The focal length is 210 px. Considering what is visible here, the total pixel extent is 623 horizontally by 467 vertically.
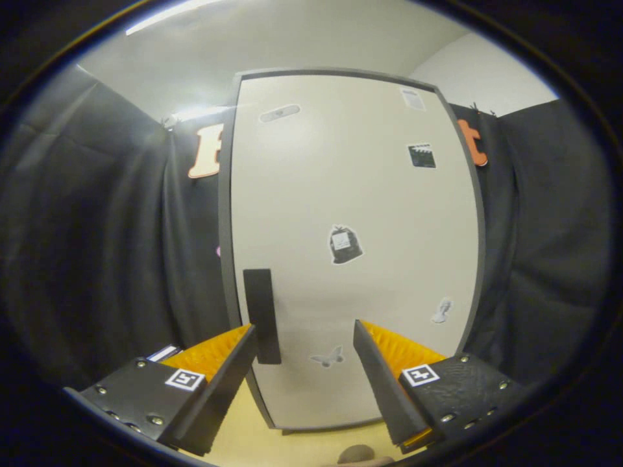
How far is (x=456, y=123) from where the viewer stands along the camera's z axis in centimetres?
23.2

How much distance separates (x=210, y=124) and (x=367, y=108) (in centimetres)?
86.4

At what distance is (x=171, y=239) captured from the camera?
2.350ft

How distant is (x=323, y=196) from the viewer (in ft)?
0.737

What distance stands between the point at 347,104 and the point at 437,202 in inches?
7.28

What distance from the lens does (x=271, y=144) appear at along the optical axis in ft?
0.736

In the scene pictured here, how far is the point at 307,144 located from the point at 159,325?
911 mm

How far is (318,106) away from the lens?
8.90 inches

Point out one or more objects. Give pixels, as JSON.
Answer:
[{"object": "pale yellow floor", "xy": [274, 447]}, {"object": "flat black vertical bar handle", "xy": [262, 314]}]

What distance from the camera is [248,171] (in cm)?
22.4

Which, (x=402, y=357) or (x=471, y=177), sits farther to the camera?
(x=471, y=177)

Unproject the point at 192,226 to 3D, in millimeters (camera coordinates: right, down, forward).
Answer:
(-449, -34, 716)

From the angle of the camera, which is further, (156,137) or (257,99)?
(156,137)

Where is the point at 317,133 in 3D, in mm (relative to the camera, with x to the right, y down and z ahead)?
(8, -135, 225)

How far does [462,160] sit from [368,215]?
0.184 meters

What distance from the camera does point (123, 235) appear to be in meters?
0.539

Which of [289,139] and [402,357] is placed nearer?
[402,357]

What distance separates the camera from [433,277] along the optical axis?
229 millimetres
